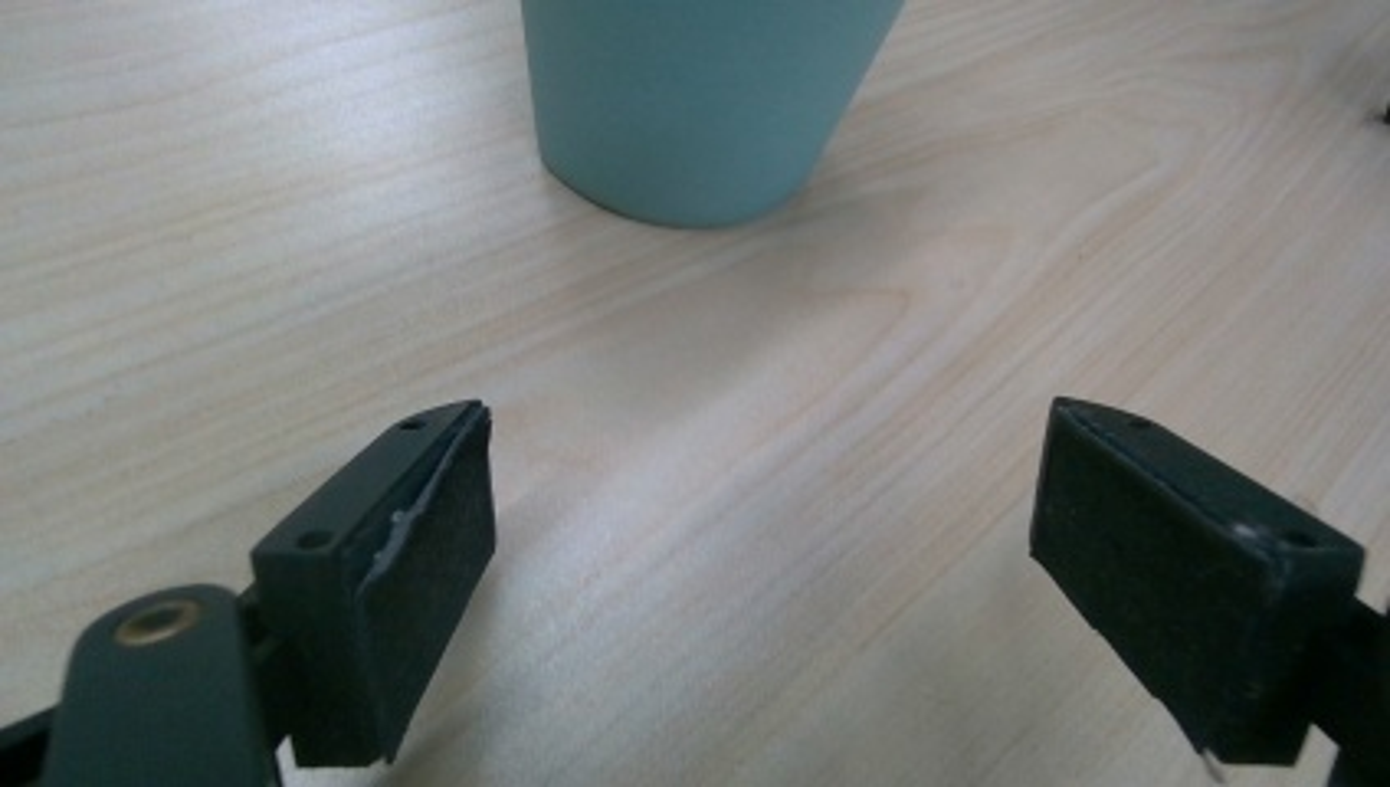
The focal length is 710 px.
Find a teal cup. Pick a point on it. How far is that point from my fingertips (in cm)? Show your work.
Where the fingertips would meet: at (756, 441), depth ≈ 11.4 cm
Teal cup: at (693, 90), depth ≈ 12.5 cm
Ahead = object depth - fingertip depth = 12.5 - 11.4 = 1.1 cm
Right of the fingertips ≈ -1.0 cm
Down from the fingertips ≈ -6.1 cm
Total distance = √(ahead² + right² + down²) = √(1.1² + (-1.0)² + (-6.1)²) = 6.3 cm
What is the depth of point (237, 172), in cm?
14.2
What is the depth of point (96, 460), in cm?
10.8
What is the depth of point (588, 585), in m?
0.114
